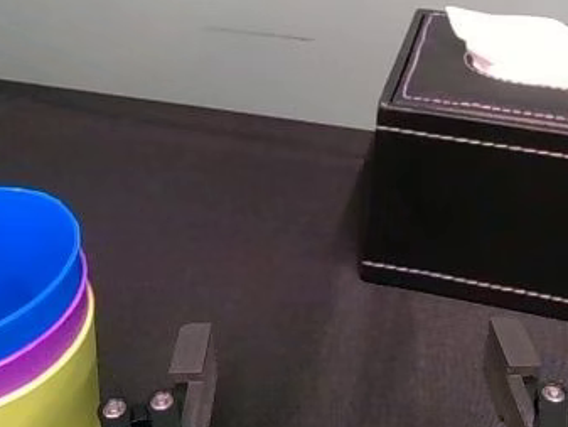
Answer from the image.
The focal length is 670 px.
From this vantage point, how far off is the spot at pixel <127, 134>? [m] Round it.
About 0.43 metres from the camera.

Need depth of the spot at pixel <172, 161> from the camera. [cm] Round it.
The depth is 41 centimetres.

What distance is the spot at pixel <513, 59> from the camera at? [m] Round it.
0.29 metres.

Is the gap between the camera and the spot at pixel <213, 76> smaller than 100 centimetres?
Yes.

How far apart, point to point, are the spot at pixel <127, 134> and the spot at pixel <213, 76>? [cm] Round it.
~33 centimetres

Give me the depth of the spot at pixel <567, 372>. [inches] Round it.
It's roughly 11 inches from the lens.

